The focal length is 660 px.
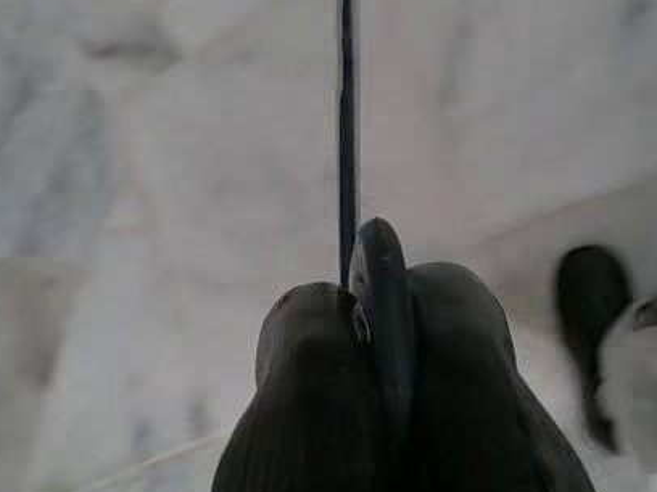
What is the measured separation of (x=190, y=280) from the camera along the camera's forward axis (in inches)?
28.04

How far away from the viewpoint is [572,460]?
0.063m

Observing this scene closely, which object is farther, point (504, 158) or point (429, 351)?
point (504, 158)

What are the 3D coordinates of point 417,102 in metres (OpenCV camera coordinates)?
(0.090, -0.145, 0.659)

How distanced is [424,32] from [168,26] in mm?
284

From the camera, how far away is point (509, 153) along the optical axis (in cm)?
64.3

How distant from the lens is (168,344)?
72.2 cm

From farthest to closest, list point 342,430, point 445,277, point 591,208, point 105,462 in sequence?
point 105,462
point 591,208
point 445,277
point 342,430

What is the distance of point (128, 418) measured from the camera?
73.7 cm

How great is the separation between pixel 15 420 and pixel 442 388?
2.750 feet

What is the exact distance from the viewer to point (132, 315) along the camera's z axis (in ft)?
2.400

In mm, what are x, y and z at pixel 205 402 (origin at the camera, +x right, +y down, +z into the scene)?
(-136, 174, 714)

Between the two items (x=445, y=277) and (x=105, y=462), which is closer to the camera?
(x=445, y=277)

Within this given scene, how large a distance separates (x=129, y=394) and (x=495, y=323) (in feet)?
2.369

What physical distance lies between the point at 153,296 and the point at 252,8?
32.9cm

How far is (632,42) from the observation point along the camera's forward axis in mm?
620

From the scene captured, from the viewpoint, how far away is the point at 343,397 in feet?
0.213
